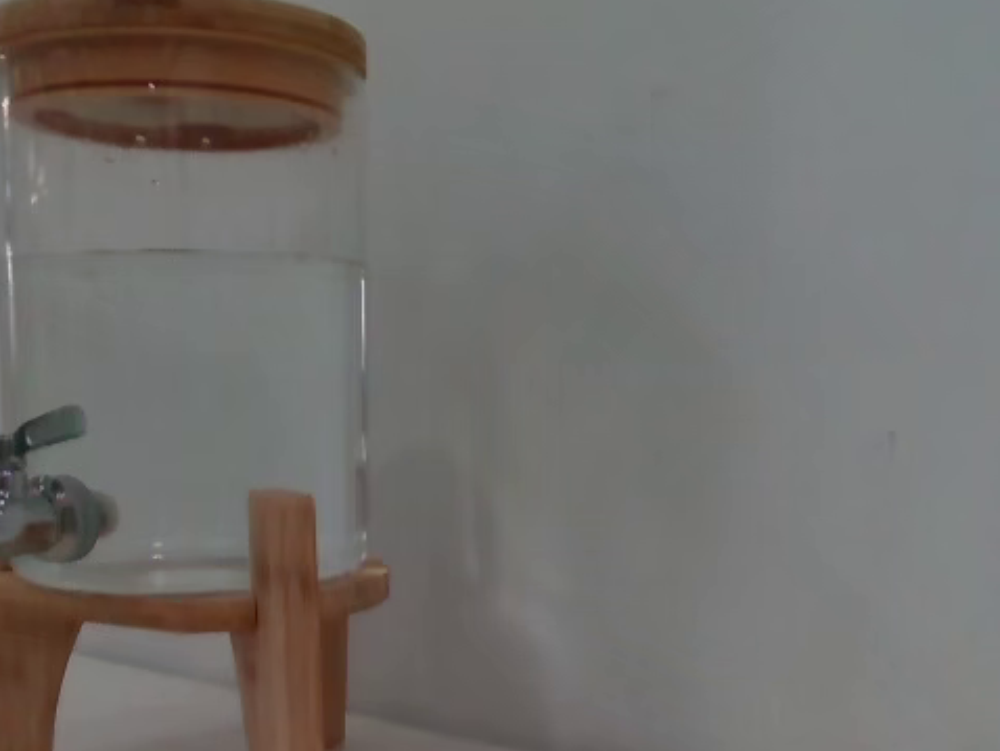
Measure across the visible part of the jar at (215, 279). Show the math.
Real size ≈ 14.2 cm
Edges: (1, 279), (362, 279)
Size in the image = 362 - 1 = 361 px
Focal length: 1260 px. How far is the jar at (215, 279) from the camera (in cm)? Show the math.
Depth = focal length · real size / size in the image = 1260 · 14.2 / 361 = 49.6 cm
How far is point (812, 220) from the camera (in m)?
0.528
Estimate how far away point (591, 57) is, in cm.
57.9
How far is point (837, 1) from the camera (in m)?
0.512
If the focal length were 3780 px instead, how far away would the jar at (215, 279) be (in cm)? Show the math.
Depth = focal length · real size / size in the image = 3780 · 14.2 / 361 = 148.7 cm
